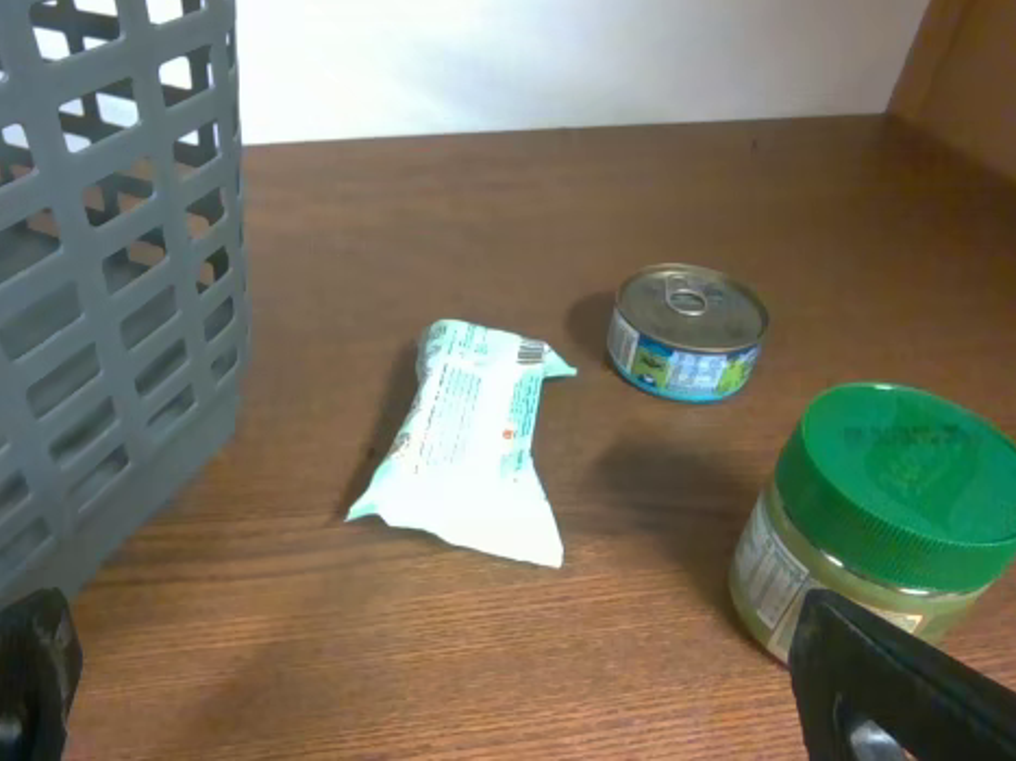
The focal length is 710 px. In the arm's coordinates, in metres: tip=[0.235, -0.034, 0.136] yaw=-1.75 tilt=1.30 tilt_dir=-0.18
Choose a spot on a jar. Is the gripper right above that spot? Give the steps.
Jar: at (880, 520)
Going straight down, the gripper lands: below the picture
Gap right in the picture ≈ 0.123 m
Gap up in the picture ≈ 0.072 m
Picture right, in the arm's axes = (cos(yaw), sin(yaw)) = (cos(-1.75), sin(-1.75)) = (-0.178, -0.984)
Picture up, in the arm's axes = (-sin(yaw), cos(yaw)) = (0.984, -0.178)
Move = gap right * picture right + gap up * picture up = 0.123 * (-0.178, -0.984) + 0.072 * (0.984, -0.178) = (0.049, -0.134) m
Goal = tip + move = (0.235, -0.034) + (0.049, -0.134) = (0.284, -0.168) m
Length of the move = sqrt(0.049^2 + (-0.134)^2) = 0.143 m
Lined up (within 0.02 m)? 0.143 >= 0.02, so no
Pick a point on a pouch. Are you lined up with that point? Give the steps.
Pouch: at (477, 440)
Going straight down, the gripper lands: below the picture
Gap right in the picture ≈ 0.016 m
Gap up in the picture ≈ 0.148 m
Picture right, in the arm's axes = (cos(yaw), sin(yaw)) = (cos(-1.75), sin(-1.75)) = (-0.178, -0.984)
Picture up, in the arm's axes = (-sin(yaw), cos(yaw)) = (0.984, -0.178)
Move = gap right * picture right + gap up * picture up = 0.016 * (-0.178, -0.984) + 0.148 * (0.984, -0.178) = (0.143, -0.042) m
Goal = tip + move = (0.235, -0.034) + (0.143, -0.042) = (0.378, -0.076) m
Length of the move = sqrt(0.143^2 + (-0.042)^2) = 0.149 m
Lined up (within 0.02 m)? 0.149 >= 0.02, so no
